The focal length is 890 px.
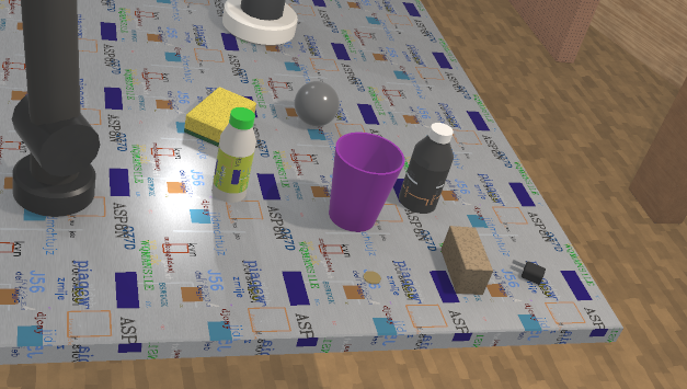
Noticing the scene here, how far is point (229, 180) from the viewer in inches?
44.01

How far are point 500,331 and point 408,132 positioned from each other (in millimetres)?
415

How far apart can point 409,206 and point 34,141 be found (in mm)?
488

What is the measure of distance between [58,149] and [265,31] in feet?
1.81

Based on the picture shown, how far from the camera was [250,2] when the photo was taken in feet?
4.82

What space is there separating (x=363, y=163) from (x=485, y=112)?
38.8cm

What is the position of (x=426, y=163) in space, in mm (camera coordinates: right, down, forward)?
(110, -40, 1163)

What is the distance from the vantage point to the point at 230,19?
1.47 metres

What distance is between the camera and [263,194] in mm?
1168

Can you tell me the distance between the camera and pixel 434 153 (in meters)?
1.16

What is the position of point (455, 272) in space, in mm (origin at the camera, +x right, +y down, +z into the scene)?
(140, 97, 1102)

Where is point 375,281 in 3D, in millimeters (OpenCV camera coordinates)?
(39, 106, 1078)

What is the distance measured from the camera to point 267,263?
3.492ft

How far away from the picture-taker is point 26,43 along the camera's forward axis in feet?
3.06

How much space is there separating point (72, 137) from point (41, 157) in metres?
0.04

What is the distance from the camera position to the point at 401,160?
3.666 feet

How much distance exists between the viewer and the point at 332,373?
2.09m
